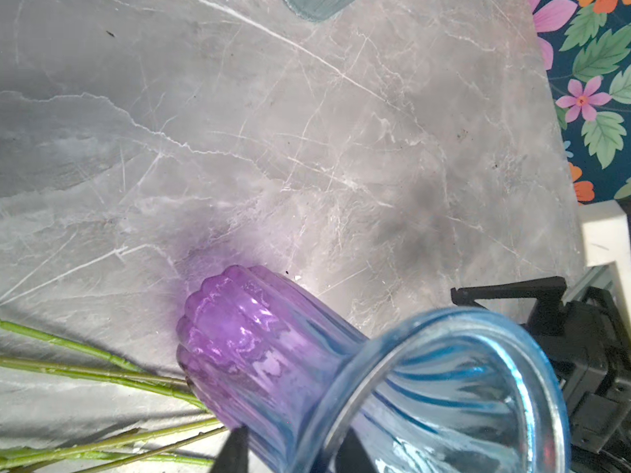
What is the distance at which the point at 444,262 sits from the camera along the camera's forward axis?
0.39 m

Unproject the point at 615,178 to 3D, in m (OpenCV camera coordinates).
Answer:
(0.448, -0.079, 0.529)

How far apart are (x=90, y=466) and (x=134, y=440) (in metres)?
0.04

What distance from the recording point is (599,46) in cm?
48.7

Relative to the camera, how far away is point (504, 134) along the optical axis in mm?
443

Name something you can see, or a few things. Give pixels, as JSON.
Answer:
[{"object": "purple vase", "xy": [245, 349]}]

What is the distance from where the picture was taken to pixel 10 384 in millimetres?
202

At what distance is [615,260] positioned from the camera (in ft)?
0.68

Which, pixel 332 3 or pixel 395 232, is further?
pixel 395 232

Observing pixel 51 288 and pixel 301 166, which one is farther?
pixel 301 166

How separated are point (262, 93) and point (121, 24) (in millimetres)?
112

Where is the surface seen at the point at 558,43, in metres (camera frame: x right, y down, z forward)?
(0.351, -0.260, 0.520)

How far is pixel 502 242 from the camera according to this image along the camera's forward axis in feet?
1.44

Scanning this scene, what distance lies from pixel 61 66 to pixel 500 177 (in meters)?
0.47

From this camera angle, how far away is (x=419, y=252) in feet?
1.23

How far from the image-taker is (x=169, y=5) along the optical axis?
25.9cm

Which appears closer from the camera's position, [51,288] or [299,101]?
[51,288]

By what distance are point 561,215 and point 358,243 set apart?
0.36 m
